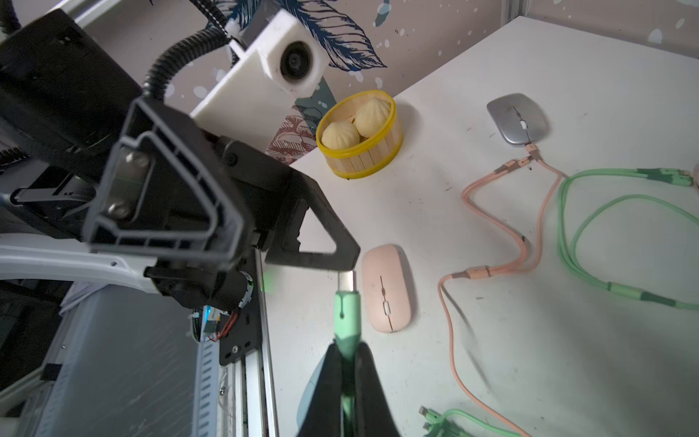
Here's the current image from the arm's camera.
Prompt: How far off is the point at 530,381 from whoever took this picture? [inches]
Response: Roughly 9.3 in.

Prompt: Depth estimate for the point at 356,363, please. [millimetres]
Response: Roughly 81 mm.

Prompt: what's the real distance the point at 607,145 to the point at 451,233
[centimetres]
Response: Roughly 22.5 cm.

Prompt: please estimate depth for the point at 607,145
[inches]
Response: Roughly 12.6 in.

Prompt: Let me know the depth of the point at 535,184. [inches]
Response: Roughly 13.0 in.

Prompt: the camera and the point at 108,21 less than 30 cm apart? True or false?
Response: False.

